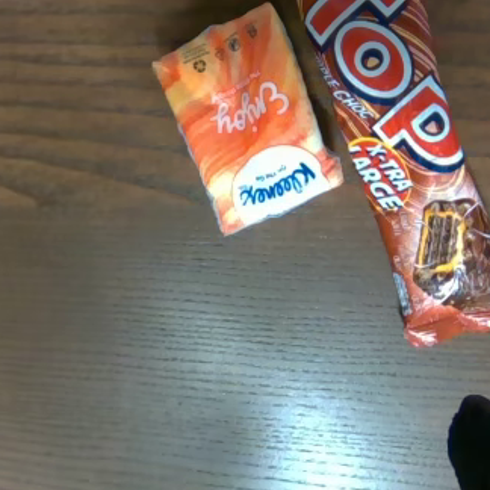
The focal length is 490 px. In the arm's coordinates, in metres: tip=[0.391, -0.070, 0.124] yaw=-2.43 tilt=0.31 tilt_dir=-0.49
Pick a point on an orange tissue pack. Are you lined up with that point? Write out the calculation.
Orange tissue pack: pixel (232, 82)
Going straight down, the gripper lands at: (245, 275)
Gap right in the image ≈ -0.005 m
Gap up in the image ≈ 0.080 m
Image right, in the arm's axes = (cos(yaw), sin(yaw)) = (cos(-2.43), sin(-2.43)) = (-0.757, -0.653)
Image up, in the arm's axes = (-sin(yaw), cos(yaw)) = (0.653, -0.757)
Move = gap right * image right + gap up * image up = -0.005 * (-0.757, -0.653) + 0.080 * (0.653, -0.757) = (0.056, -0.057) m
Goal = tip + move = (0.391, -0.070) + (0.056, -0.057) = (0.447, -0.127) m
Length of the move = sqrt(0.056^2 + (-0.057)^2) = 0.080 m
Lined up (within 0.02 m)? 0.080 >= 0.02, so no
